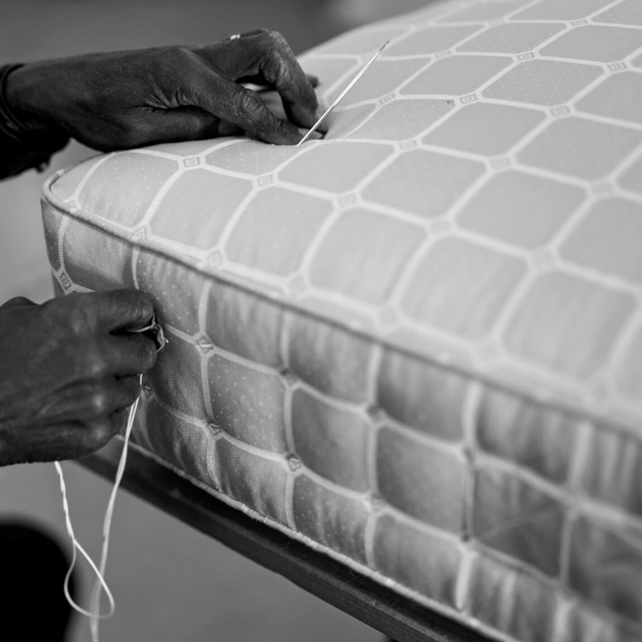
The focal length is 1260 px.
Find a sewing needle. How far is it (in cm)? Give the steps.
Pixel: (344, 93)
Edges: (298, 145), (389, 40)
Span in pixels = sqrt((389 - 298)**2 + (145 - 40)**2) = 139 px
Physical span ~ 9.0 cm
Distance from the camera = focal length * physical span / span in pixels = 1260 * 9.0 / 139 = 81.6 cm
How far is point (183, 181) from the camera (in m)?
0.750
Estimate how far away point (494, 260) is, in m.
0.643
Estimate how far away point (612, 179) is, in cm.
65.6
